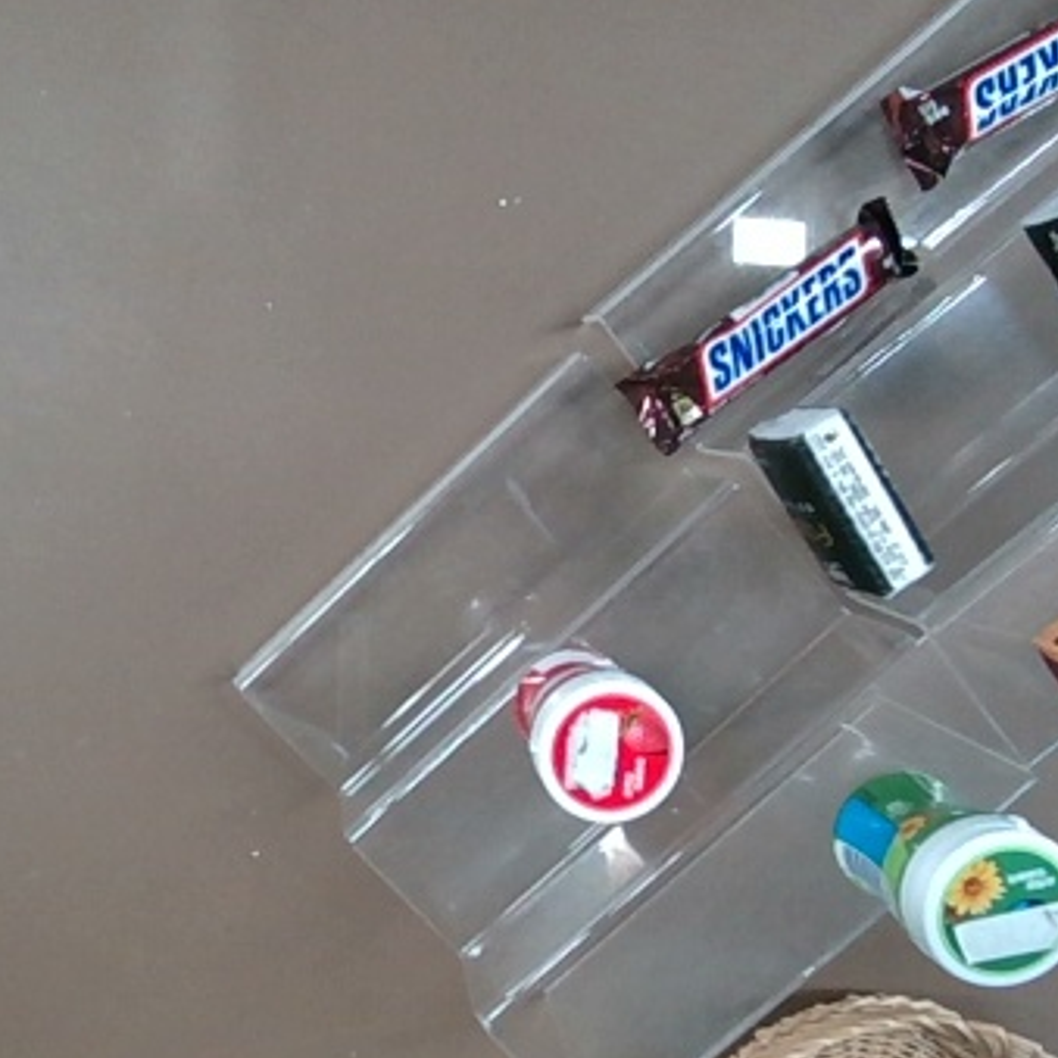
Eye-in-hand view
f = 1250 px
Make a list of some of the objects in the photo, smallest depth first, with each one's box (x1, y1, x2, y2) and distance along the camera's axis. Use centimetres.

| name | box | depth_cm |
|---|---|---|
| white and red jar | [515, 646, 687, 824] | 40.9 |
| chocolate bar | [618, 200, 918, 453] | 51.9 |

